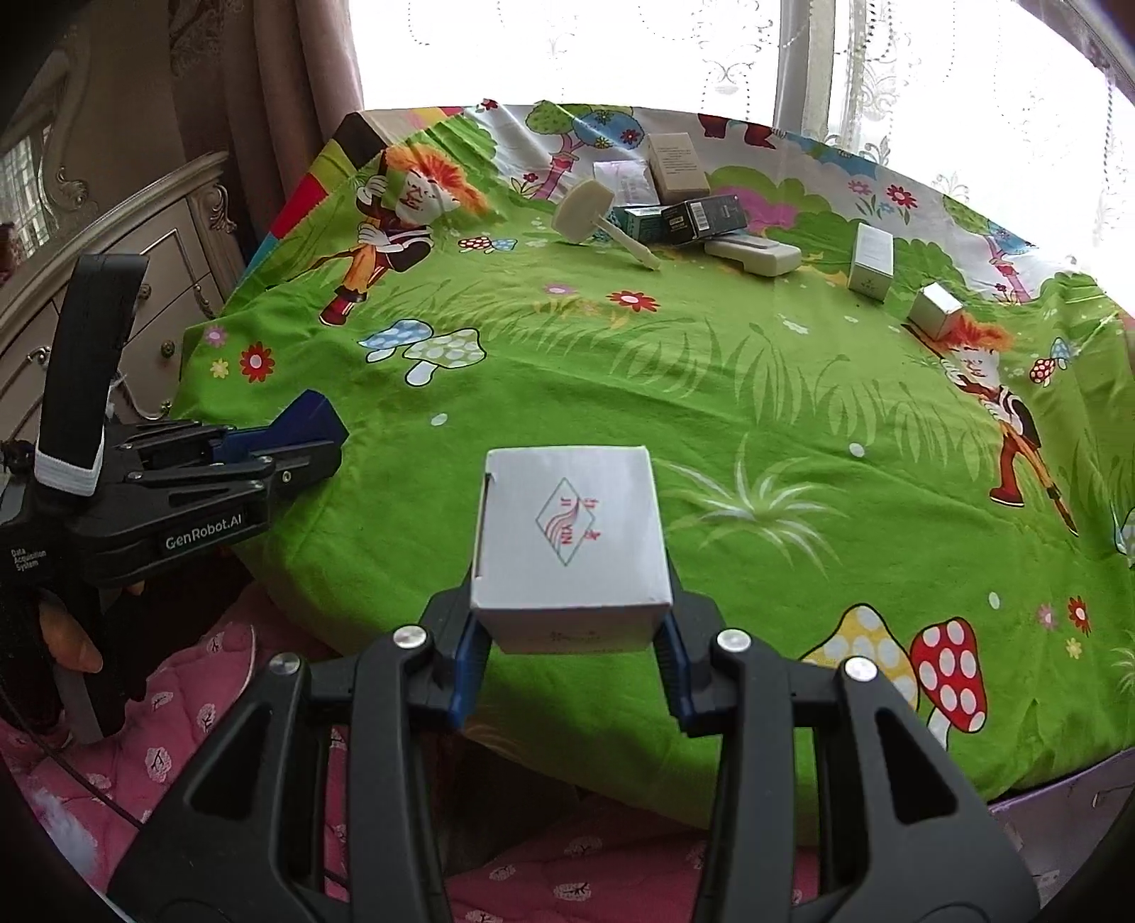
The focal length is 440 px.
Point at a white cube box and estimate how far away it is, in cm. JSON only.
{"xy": [569, 556], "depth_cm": 8.9}
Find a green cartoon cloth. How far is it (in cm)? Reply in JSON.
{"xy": [923, 508], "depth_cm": 17.9}
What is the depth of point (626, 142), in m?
0.475
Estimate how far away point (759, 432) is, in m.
0.217
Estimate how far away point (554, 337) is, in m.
0.279
